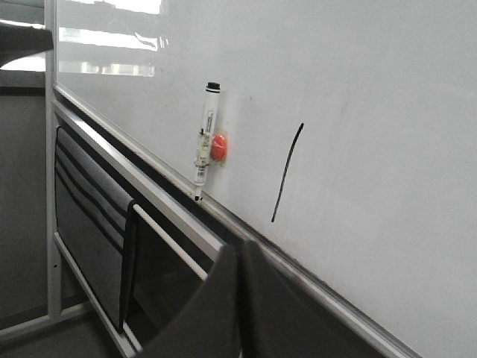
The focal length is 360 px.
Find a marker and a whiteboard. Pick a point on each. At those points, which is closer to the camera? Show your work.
Marker: at (212, 89), depth ~ 37.4 cm
Whiteboard: at (376, 76), depth ~ 26.3 cm
Comparison: 26.3 < 37.4
Closer: whiteboard
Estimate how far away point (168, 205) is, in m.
0.505
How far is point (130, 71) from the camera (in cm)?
55.7
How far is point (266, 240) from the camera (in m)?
0.370
